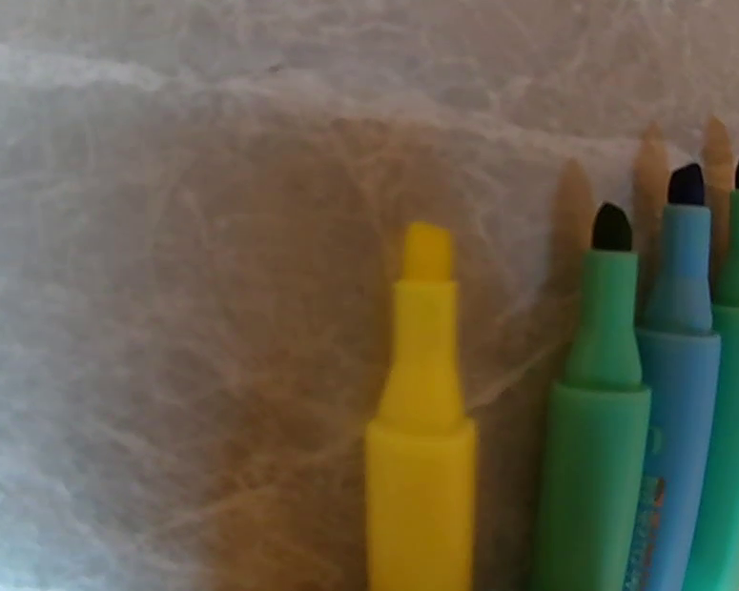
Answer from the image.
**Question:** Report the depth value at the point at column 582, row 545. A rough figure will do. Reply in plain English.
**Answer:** Around 85 mm.

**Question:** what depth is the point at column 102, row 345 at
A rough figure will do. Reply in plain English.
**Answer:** Close to 82 mm.

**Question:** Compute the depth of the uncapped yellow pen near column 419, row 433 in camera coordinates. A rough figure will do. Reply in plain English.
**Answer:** About 79 mm from the camera.

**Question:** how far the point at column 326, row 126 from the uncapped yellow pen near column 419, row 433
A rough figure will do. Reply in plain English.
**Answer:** Roughly 42 mm.

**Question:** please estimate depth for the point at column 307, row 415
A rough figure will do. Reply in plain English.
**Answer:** Depth: 88 mm.

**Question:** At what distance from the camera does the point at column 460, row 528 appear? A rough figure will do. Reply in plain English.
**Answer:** Somewhere near 81 mm.

